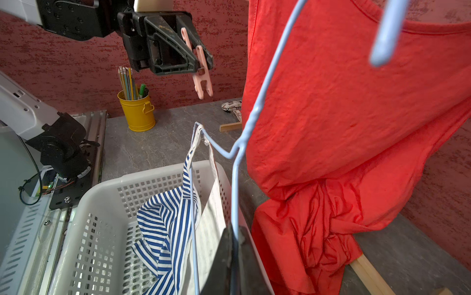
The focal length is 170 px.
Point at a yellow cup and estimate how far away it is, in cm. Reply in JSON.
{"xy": [138, 110], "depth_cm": 55.0}
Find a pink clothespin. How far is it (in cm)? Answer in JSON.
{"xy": [198, 77], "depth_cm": 21.6}
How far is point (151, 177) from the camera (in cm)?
34.5
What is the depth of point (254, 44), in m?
0.200
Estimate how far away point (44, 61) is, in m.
0.515
